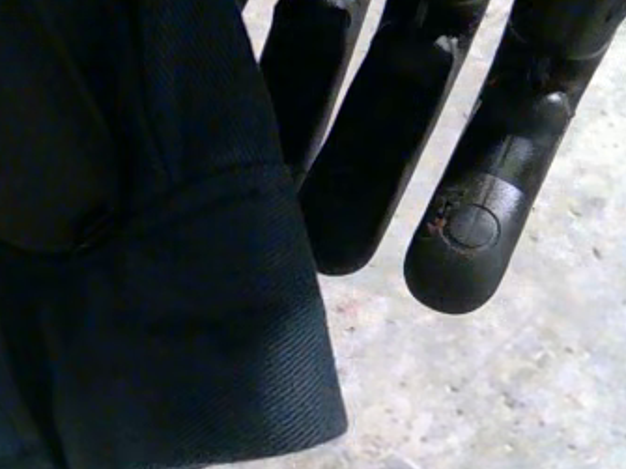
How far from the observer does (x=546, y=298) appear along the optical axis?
2.304 feet

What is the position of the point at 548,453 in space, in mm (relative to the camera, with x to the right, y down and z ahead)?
(205, 192, 657)

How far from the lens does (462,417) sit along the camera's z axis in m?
0.663

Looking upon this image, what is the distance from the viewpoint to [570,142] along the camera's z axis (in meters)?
0.753

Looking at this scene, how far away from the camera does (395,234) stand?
2.350 feet

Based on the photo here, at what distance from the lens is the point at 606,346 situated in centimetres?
69.0

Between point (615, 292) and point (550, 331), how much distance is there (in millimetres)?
72

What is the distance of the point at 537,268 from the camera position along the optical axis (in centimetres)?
71.1

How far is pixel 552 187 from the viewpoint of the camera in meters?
0.738

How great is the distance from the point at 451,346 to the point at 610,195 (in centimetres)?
21.5

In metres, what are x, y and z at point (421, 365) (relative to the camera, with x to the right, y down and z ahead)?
(0.097, 0.119, 0.677)

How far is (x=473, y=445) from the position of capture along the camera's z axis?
65.6 centimetres

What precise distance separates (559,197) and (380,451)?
0.297 m

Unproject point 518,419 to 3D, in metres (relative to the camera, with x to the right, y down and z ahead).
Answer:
(0.181, 0.165, 0.665)

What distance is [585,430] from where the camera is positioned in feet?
2.180

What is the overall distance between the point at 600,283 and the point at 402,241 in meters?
0.184
